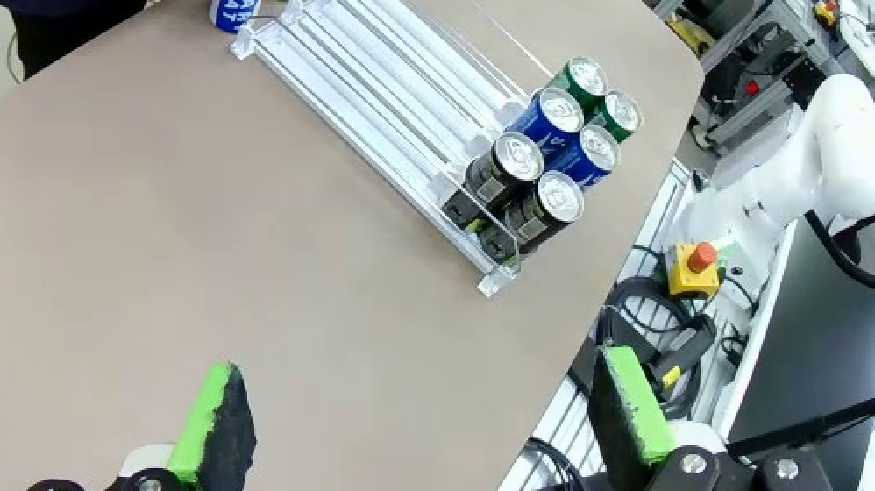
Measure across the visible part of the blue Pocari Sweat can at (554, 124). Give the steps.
True span: about 5.3 cm
Edge pixels: (530, 105), (572, 139)
Span in pixels = sqrt((572 - 530)^2 + (139 - 105)^2) = 54 px
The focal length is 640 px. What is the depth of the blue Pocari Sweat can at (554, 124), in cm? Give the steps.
Depth = focal length * true span / span in pixels = 640 * 5.3 / 54 = 62.8 cm
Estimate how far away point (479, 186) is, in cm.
59.3
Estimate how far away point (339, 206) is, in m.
0.624
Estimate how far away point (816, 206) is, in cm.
85.3
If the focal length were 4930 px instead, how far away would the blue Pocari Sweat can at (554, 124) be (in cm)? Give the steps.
Depth = focal length * true span / span in pixels = 4930 * 5.3 / 54 = 483.9 cm
